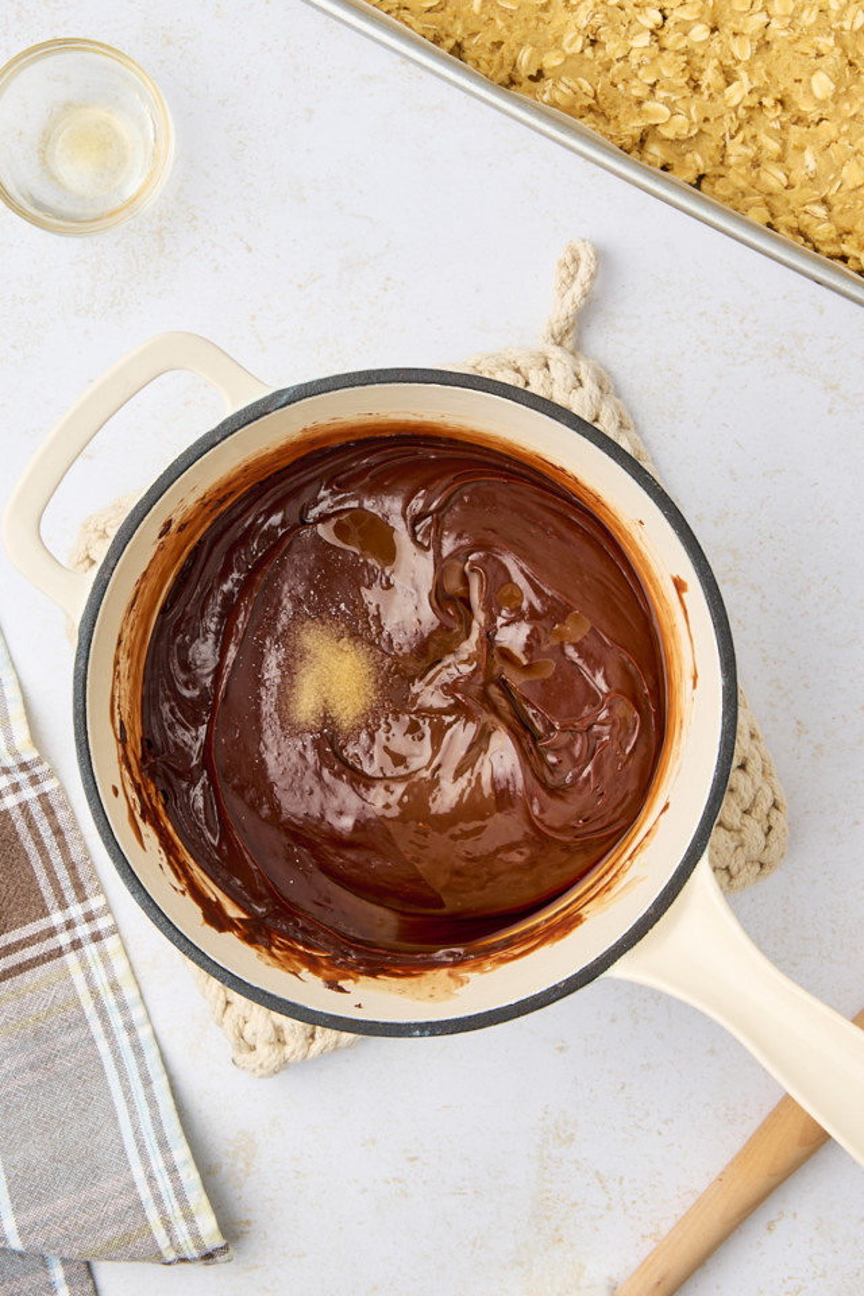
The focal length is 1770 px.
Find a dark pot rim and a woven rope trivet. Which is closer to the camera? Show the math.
Dark pot rim: pixel (710, 601), depth ≈ 51.1 cm
Woven rope trivet: pixel (752, 760), depth ≈ 60.6 cm
Comparison: 51.1 < 60.6
Answer: dark pot rim
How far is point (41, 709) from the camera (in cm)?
64.6
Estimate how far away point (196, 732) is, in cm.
57.9
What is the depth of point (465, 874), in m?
0.576
